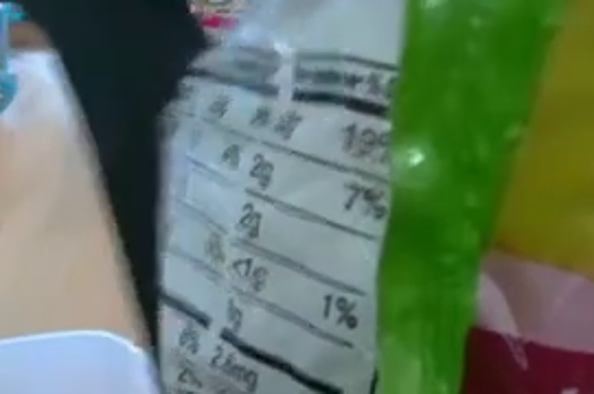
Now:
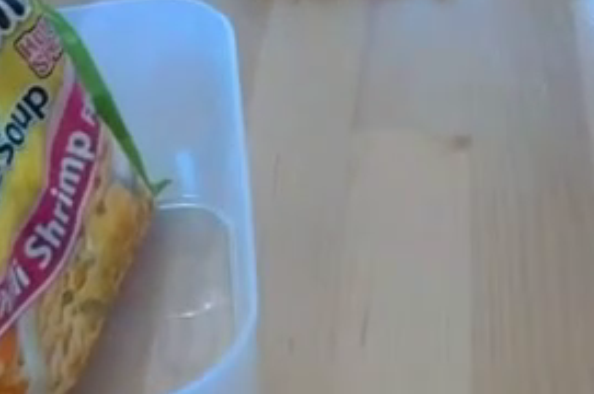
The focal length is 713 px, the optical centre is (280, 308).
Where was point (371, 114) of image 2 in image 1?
hidden
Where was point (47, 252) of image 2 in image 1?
out of view
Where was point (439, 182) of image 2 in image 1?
out of view
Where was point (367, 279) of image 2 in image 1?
out of view
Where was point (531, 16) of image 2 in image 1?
hidden
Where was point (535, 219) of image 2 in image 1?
out of view
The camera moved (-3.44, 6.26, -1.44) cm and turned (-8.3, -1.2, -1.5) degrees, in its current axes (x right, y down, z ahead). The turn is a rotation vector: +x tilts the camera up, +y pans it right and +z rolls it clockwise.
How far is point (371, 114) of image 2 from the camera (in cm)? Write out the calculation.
Match in image 1: hidden, so can't triangulate
Estimated depth: about 30.0 cm
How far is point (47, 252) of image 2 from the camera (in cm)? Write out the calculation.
Match in image 1: out of view, so can't triangulate
Estimated depth: about 20.5 cm
